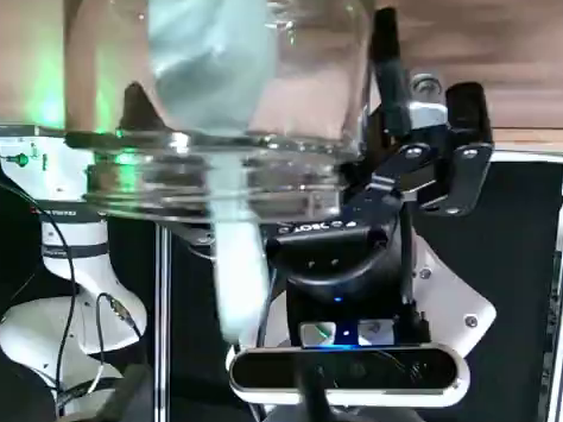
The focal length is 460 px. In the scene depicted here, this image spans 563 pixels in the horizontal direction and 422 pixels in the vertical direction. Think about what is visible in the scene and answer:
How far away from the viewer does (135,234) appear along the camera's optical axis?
52.42 inches

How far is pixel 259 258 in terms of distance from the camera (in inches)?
5.76

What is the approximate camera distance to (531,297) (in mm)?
1224

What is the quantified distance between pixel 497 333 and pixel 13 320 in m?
1.149

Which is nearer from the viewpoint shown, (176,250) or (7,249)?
(7,249)

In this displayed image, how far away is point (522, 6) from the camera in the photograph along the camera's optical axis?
0.167 m

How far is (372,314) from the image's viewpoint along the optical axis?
26.2cm

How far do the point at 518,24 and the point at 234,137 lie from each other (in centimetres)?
13.7

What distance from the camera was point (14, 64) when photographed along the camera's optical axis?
26.6cm

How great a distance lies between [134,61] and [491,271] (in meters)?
1.293

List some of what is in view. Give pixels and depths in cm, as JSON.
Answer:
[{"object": "green IKEA spoon", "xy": [207, 41], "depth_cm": 10.3}]

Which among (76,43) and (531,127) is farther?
(531,127)

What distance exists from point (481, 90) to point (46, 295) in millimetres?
823

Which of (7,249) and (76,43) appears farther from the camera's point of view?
(7,249)

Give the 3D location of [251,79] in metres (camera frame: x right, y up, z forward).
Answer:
(-0.007, 0.031, 0.109)

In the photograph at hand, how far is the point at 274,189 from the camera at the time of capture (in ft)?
0.405

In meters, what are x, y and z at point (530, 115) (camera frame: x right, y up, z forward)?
(0.215, 0.082, 0.418)

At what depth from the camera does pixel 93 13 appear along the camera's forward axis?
112 millimetres
